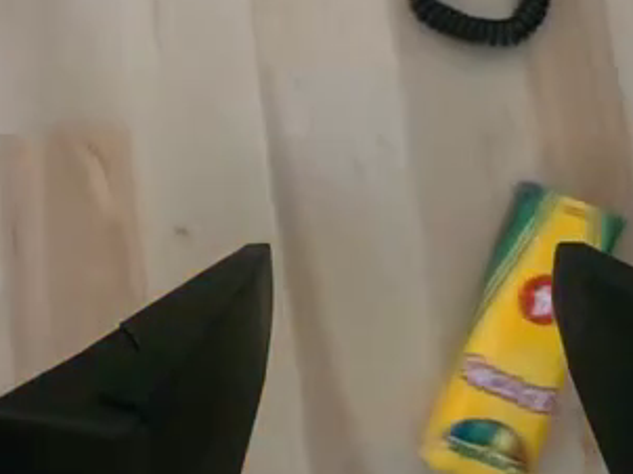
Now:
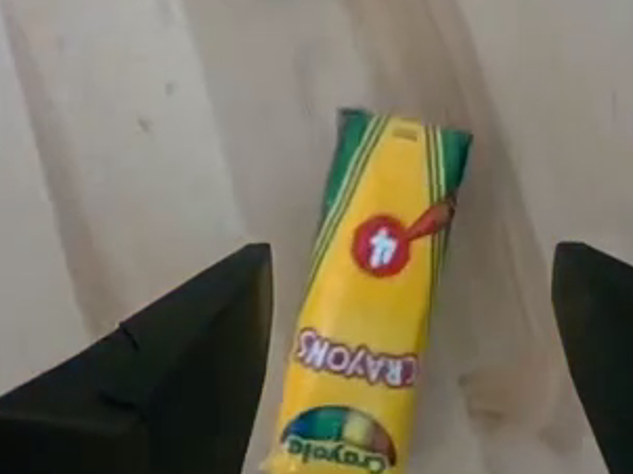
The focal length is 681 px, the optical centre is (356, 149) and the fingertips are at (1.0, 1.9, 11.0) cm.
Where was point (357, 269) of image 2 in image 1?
[521, 315]
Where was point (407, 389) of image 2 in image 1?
[545, 415]
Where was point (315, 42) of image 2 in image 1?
[502, 119]
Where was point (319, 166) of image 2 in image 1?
[491, 225]
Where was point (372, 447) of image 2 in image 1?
[513, 456]
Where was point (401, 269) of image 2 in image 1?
[555, 322]
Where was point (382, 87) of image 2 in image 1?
[549, 163]
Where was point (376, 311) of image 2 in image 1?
[531, 351]
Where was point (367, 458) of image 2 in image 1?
[508, 464]
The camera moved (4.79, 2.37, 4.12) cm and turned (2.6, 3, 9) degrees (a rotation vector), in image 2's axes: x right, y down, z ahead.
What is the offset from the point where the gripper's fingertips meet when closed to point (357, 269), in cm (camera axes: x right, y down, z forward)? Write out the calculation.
Match in image 1: (521, 315)
Lens distortion: small
Without the rotation = (521, 315) rotated by (-2.6, -3, -9) degrees = (512, 321)
Parallax in x = 512 - 357 = 155 px
Pixels from centre = 512 - 356 = 156 px
Depth = (focal length * move right - pixels from centre * move ahead) / parallax = (681 * 4.79 - 156 * 4.12) / 155 = (3261.99 - 642.72) / 155 = 2619.27 / 155 = 16.9 cm
Right of the camera = (x - centre x) * depth / focal length = (357 - 356) * 16.9 / 681 = 0.0 cm
Down from the camera = (y - centre y) * depth / focal length = (269 - 149) * 16.9 / 681 = 3.0 cm
From the fingertips = (right, down, depth) - fingertips = (0.0, 3.0, 16.9) - (1.0, 1.9, 11.0) = (-1.0, 1.1, 5.9) cm
Between the fingers? no
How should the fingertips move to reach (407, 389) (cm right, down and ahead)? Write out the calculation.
Match in image 1: (545, 415)
Lens distortion: small
Without the rotation = (545, 415) rotated by (-2.6, -3, -9) degrees = (552, 416)
Parallax in x = 552 - 407 = 145 px
Pixels from centre = 552 - 356 = 196 px
Depth = (focal length * move right - pixels from centre * move ahead) / parallax = (681 * 4.79 - 196 * 4.12) / 145 = (3261.99 - 807.52) / 145 = 2454.47 / 145 = 16.9 cm
Right of the camera = (x - centre x) * depth / focal length = (407 - 356) * 16.9 / 681 = 1.3 cm
Down from the camera = (y - centre y) * depth / focal length = (389 - 149) * 16.9 / 681 = 6.0 cm
From the fingertips = (right, down, depth) - fingertips = (1.3, 6.0, 16.9) - (1.0, 1.9, 11.0) = (0.3, 4.1, 5.9) cm
Between the fingers? no
